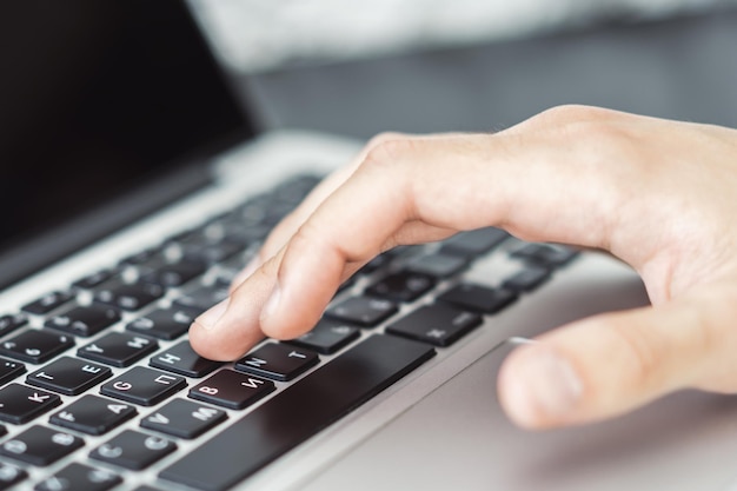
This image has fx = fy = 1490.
Operator: I want to know how far the black key located at (436, 325) is from the camera. (in mm)
Robot: 357 millimeters
